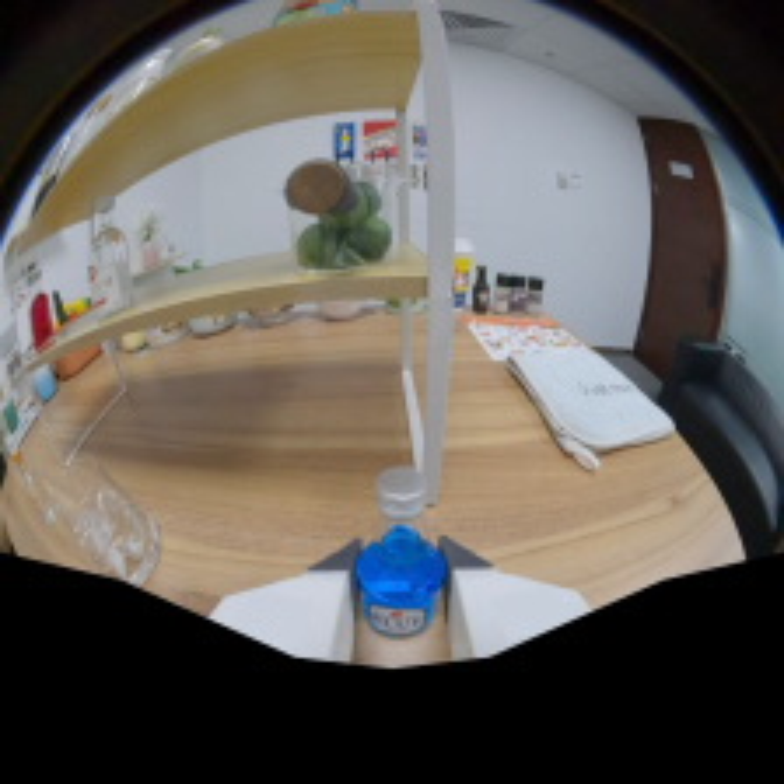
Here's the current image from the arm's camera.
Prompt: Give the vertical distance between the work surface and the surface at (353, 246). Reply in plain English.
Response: It's 17 cm up.

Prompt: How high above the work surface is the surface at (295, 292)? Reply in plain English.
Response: Its height is 16 cm.

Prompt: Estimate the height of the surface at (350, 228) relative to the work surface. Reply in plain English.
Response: Its height is 18 cm.

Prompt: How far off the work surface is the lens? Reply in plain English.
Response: It's 19 cm up.

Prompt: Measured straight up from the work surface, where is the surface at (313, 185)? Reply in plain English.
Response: It's 20 cm up.

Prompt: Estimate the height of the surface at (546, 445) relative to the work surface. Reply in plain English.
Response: It's 0 cm up.

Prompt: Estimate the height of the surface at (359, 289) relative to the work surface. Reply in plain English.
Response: Its height is 15 cm.

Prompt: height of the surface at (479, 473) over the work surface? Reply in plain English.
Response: It's 0 cm up.

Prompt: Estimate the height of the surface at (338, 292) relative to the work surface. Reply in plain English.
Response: Its height is 15 cm.

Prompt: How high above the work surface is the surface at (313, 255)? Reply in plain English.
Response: It's 17 cm up.

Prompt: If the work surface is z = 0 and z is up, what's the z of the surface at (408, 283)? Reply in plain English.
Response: It's 16 cm up.

